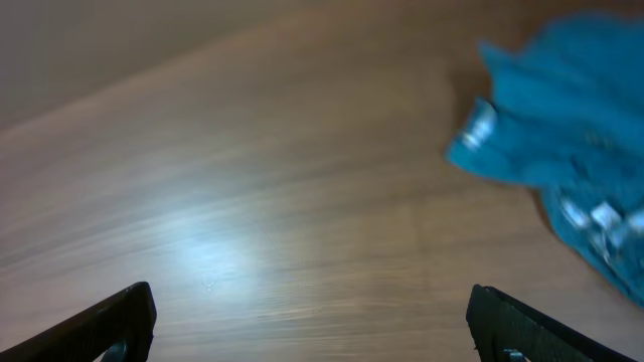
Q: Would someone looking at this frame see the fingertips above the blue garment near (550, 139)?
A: No
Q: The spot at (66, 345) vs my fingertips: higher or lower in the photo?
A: Lower
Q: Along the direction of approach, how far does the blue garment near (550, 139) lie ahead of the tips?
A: Roughly 21.5 centimetres
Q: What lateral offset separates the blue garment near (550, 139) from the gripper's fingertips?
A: 21.1 centimetres to the right
